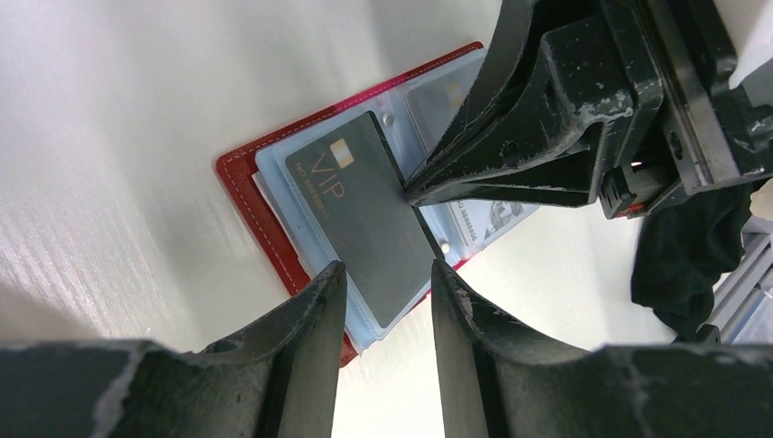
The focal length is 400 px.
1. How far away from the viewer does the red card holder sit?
15.5 cm
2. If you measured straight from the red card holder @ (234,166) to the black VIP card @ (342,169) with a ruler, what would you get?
4.4 cm
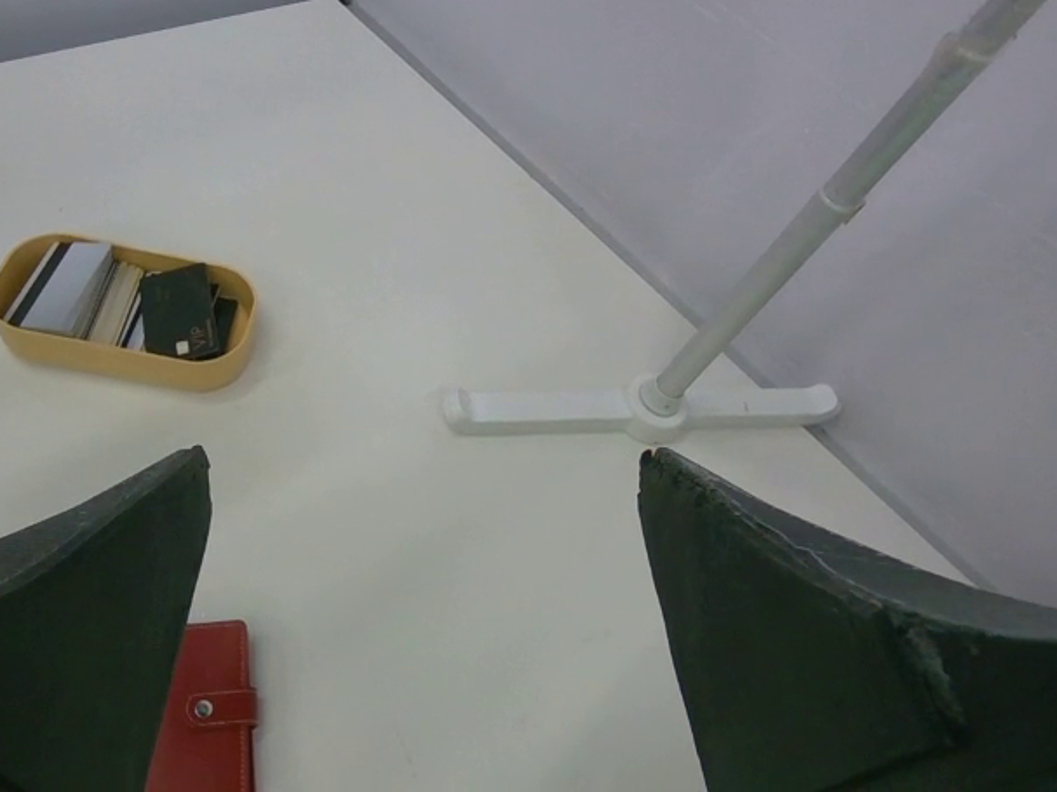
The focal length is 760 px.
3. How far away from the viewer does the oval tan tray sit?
54.5 cm
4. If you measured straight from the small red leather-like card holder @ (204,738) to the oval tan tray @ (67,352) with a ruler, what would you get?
28.9 cm
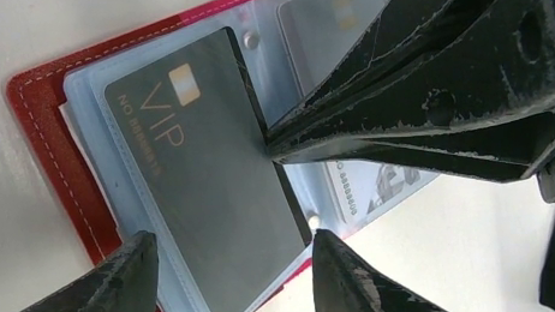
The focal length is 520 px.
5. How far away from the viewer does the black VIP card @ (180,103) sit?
16.0 cm
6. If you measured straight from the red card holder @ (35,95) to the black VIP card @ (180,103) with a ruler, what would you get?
4.2 cm
